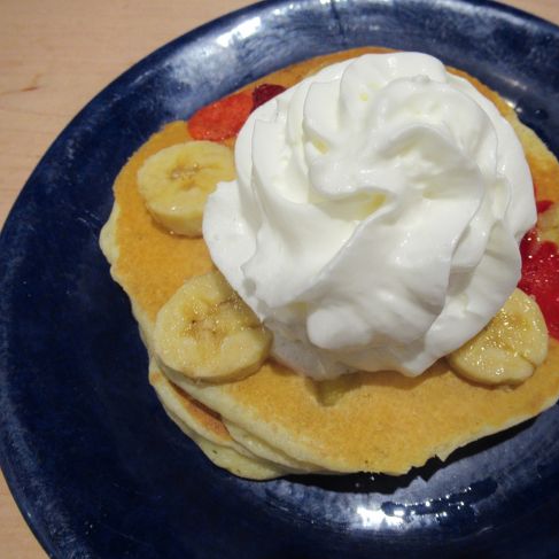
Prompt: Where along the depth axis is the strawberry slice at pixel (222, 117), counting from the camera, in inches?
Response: about 10.4 inches

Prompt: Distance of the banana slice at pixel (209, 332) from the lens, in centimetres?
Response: about 22.0 centimetres

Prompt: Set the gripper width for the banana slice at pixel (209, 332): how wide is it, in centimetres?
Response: about 3.1 centimetres

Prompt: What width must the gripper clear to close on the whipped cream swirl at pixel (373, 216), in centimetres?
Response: about 8.2 centimetres

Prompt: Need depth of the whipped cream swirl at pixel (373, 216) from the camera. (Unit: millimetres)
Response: about 190 millimetres

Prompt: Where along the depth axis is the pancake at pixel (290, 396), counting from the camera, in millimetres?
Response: about 222 millimetres

